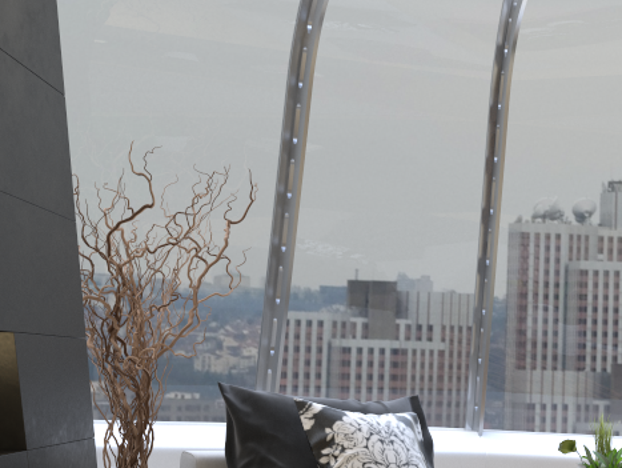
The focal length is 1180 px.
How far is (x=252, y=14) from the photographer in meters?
6.30

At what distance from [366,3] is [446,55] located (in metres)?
0.57

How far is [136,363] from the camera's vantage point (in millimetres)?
5446

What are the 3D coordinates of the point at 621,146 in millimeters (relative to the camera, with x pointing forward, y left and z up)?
(6540, -1738, 494)

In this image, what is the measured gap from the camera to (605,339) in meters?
6.74

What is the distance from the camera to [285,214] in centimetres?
653

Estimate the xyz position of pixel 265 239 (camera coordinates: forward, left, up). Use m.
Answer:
(6.61, 0.25, -0.03)

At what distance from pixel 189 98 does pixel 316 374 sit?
5.67 ft

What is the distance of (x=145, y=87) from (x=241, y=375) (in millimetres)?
1686

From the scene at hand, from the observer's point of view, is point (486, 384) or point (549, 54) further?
point (486, 384)

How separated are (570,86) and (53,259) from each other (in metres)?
3.40

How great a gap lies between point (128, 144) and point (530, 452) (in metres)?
2.76

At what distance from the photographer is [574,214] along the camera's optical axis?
6.69 metres

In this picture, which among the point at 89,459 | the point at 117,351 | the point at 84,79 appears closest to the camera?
the point at 89,459

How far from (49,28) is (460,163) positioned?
3.08 meters

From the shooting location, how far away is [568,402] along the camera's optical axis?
22.6 ft

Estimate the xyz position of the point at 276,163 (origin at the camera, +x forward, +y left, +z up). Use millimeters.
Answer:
(6541, 186, 385)

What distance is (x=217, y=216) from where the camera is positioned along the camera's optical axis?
6.53m

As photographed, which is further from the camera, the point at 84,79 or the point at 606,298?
the point at 606,298

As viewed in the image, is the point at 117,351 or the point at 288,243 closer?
the point at 117,351

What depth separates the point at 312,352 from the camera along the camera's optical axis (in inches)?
268

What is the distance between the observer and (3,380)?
158 inches

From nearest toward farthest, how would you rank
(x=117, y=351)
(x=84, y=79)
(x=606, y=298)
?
(x=117, y=351) < (x=84, y=79) < (x=606, y=298)
